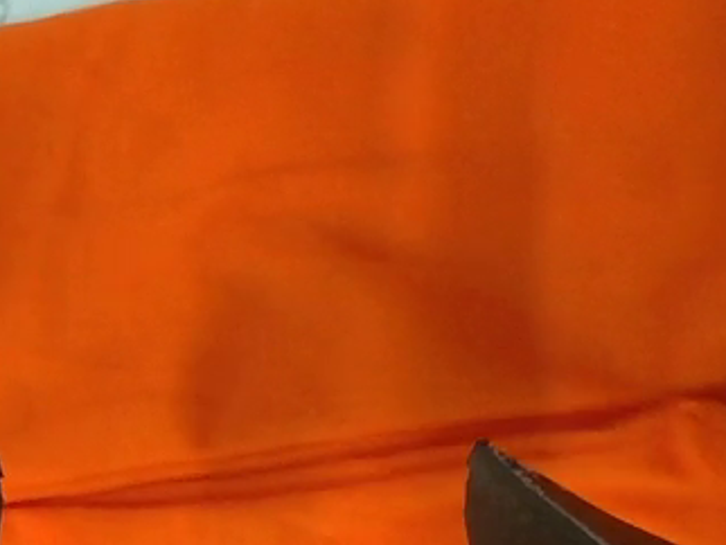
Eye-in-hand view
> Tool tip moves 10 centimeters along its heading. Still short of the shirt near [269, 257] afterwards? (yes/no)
No
